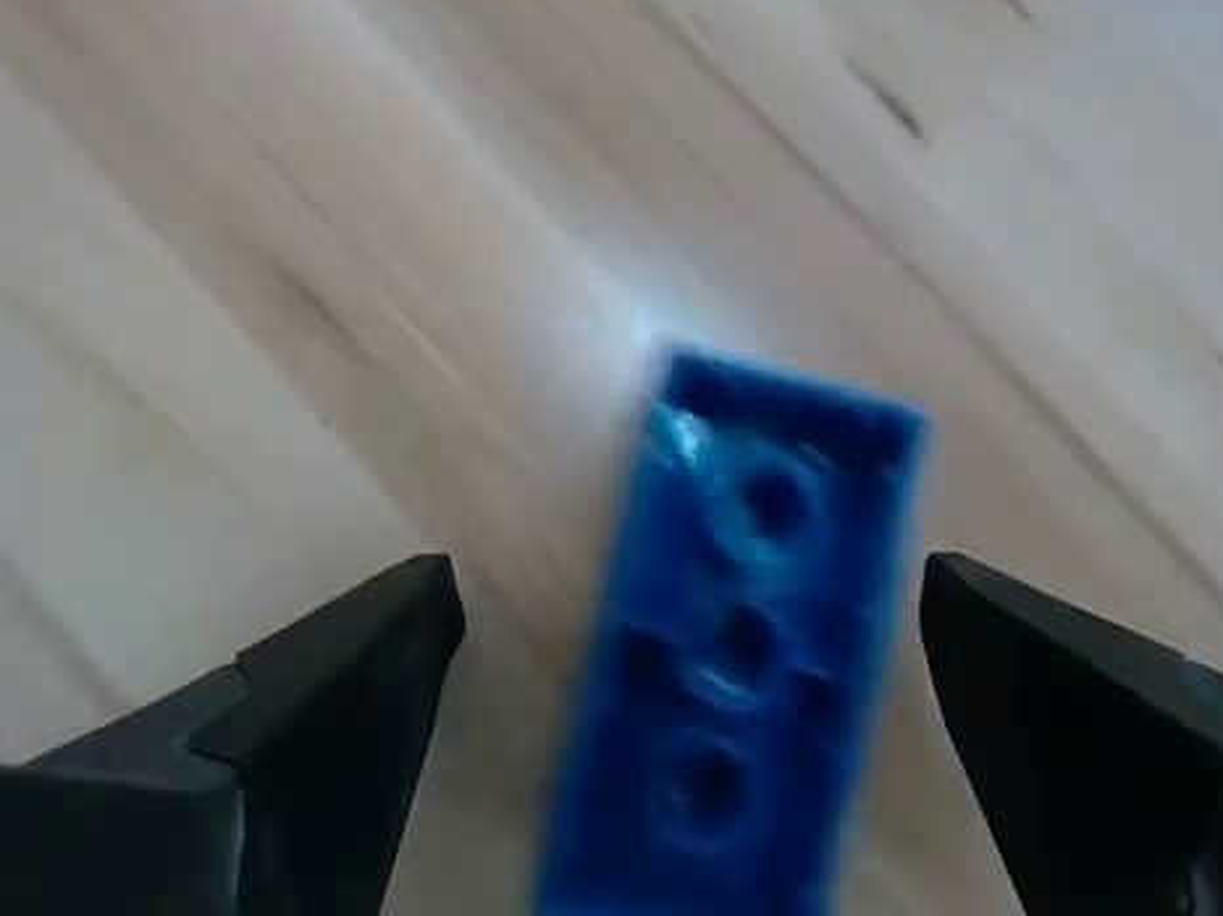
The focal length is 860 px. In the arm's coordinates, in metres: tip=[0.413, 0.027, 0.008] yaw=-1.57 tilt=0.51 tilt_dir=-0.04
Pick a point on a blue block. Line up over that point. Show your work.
Blue block: at (754, 583)
Spot straight below the gripper: (675, 592)
Gap right in the picture ≈ 0.010 m
Gap up in the picture ≈ 0.001 m
Picture right, in the arm's axes = (cos(yaw), sin(yaw)) = (cos(-1.57), sin(-1.57)) = (0.001, -1.000)
Picture up, in the arm's axes = (-sin(yaw), cos(yaw)) = (1.000, 0.001)
Move = gap right × picture right + gap up × picture up = 0.010 × (0.001, -1.000) + 0.001 × (1.000, 0.001) = (0.001, -0.010) m
Goal = tip + move = (0.413, 0.027) + (0.001, -0.010) = (0.414, 0.017) m
Length of the move = √(0.001² + (-0.010)²) = 0.010 m
Lined up before moving (within 0.02 m)? 0.010 < 0.02, so yes
